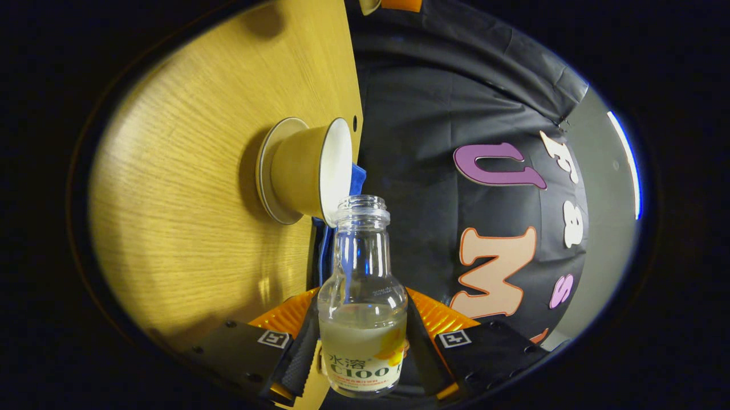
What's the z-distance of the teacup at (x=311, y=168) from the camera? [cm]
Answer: 9.1 cm
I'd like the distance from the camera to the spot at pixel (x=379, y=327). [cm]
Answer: 8.4 cm
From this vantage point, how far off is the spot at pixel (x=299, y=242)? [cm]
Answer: 18.5 cm
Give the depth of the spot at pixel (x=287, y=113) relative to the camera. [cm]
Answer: 13.1 cm
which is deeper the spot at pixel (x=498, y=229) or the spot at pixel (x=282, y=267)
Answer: the spot at pixel (x=498, y=229)
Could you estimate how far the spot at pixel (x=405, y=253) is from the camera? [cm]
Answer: 48.1 cm
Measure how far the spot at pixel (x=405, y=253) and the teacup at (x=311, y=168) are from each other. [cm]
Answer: 44.5 cm
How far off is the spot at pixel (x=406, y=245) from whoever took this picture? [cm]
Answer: 48.7 cm
